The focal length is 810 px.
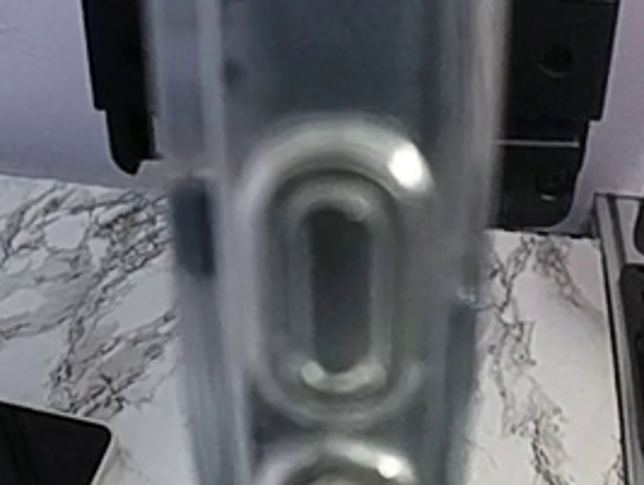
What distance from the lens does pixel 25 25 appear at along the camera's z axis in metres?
0.75

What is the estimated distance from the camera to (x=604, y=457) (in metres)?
0.46

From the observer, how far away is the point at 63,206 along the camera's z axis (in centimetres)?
70.3

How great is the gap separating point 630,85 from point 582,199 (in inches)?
4.66

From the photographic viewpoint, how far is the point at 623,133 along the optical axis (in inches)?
27.28

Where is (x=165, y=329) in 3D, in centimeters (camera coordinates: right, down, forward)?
(-11.1, 6.2, 56.9)

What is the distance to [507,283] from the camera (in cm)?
60.9

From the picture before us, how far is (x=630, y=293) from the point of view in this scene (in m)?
0.59

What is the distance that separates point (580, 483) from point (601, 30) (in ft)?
1.18

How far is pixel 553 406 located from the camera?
50.1 cm

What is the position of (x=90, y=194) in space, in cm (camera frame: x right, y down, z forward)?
(-21.1, -4.2, 72.2)

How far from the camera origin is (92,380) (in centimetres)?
52.4

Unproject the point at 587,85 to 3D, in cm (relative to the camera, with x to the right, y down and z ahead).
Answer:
(5.4, -3.1, 15.7)

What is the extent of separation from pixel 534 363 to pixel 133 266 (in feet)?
1.02

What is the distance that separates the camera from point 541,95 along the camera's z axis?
0.16 meters
